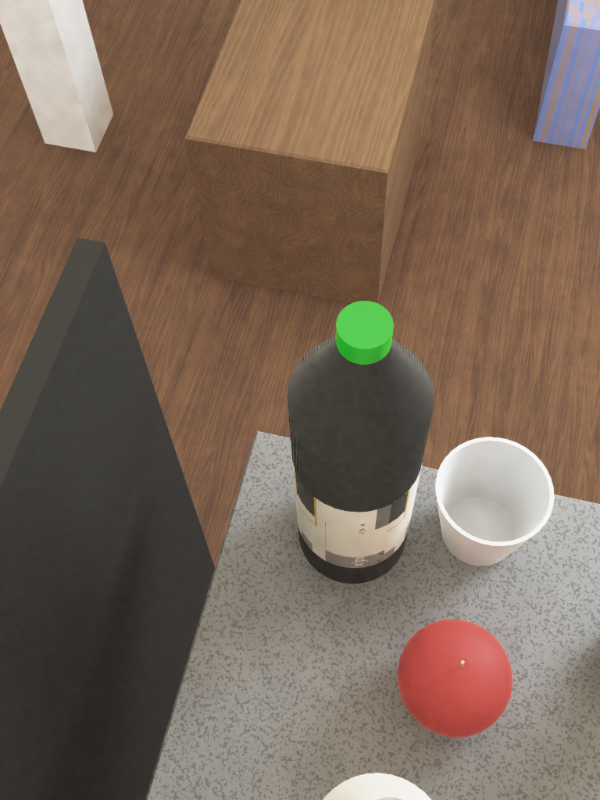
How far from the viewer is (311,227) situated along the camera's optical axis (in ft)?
5.516

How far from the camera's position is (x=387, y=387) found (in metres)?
0.522

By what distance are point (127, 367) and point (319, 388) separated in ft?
0.824

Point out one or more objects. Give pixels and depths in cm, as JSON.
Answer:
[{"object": "bottle", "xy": [358, 444], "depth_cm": 54.0}]

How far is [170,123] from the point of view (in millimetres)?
2101

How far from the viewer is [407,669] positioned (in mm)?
663

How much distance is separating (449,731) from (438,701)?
27 millimetres

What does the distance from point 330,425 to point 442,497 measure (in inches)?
8.61

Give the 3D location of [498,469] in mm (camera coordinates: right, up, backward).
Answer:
(155, -54, -742)

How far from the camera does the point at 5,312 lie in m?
1.874

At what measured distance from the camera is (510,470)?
2.414 ft

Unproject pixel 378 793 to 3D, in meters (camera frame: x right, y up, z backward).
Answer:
(0.040, -0.198, -0.478)

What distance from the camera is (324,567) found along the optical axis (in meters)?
0.736

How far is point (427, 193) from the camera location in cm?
198.7

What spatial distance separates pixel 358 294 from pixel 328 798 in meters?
1.392

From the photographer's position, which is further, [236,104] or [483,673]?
[236,104]

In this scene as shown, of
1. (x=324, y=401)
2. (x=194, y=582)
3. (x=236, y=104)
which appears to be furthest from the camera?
(x=236, y=104)

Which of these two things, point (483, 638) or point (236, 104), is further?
point (236, 104)
